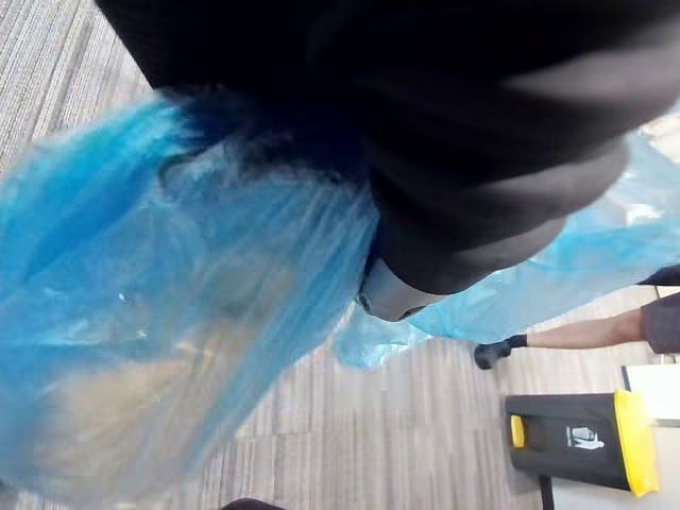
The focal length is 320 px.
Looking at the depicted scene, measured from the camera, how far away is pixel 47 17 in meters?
0.557

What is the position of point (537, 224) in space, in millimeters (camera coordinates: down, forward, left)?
(-8, 65, -38)

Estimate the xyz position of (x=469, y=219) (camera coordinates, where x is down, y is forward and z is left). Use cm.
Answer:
(-0.9, 6.1, -2.3)

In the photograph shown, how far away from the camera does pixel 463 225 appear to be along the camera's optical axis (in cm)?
6.3

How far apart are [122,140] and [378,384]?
91.9cm

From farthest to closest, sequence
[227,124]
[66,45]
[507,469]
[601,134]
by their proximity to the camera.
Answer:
[507,469] → [66,45] → [227,124] → [601,134]

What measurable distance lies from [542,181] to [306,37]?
0.168 feet

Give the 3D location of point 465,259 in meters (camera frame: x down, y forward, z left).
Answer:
(-0.001, 0.073, -0.027)

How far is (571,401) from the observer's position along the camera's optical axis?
133.2 centimetres

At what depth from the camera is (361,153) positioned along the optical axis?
0.238 feet

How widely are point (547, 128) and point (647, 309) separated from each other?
59.05 inches

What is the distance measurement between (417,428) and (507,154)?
3.472 ft

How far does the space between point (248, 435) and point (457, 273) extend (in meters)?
0.726

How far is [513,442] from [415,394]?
2.093 ft

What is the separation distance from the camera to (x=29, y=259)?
3.36 inches

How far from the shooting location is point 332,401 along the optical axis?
810mm

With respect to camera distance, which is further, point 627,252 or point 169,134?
point 627,252

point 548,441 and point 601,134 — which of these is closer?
point 601,134

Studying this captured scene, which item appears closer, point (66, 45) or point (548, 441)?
point (66, 45)

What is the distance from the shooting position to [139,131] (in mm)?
75

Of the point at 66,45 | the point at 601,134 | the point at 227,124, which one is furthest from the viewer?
the point at 66,45

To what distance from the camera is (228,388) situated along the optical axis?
0.102 m

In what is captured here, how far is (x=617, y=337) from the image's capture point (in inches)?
47.16
